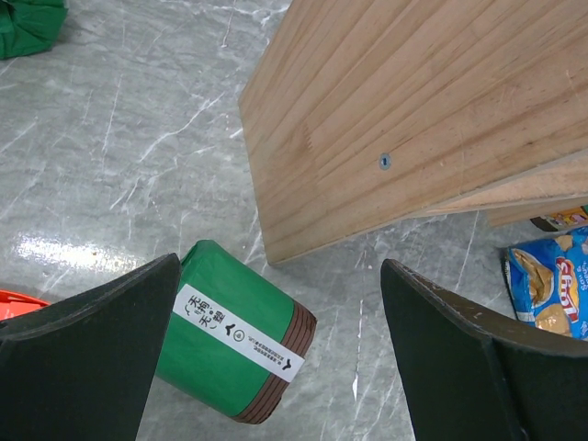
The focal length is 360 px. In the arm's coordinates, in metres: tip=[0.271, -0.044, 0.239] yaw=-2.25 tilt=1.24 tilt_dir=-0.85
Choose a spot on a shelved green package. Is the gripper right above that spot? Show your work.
Shelved green package: pixel (237, 342)
Going straight down, the gripper lands at: (210, 294)
Error right in the picture ≈ 0.022 m
Error up in the picture ≈ -0.031 m
Picture right, in the arm's axes = (cos(yaw), sin(yaw)) = (cos(-2.25), sin(-2.25)) = (-0.628, -0.778)
Picture up, in the arm's axes = (-sin(yaw), cos(yaw)) = (0.778, -0.628)
Move = error right × picture right + error up × picture up = 0.022 × (-0.628, -0.778) + (-0.031) × (0.778, -0.628) = (-0.038, 0.002) m
New position = tip + move = (0.271, -0.044) + (-0.038, 0.002) = (0.233, -0.042) m
Distance to move = √((-0.038)² + 0.002²) = 0.038 m
Lined up (within 0.02 m)? 0.038 ≥ 0.02, so no
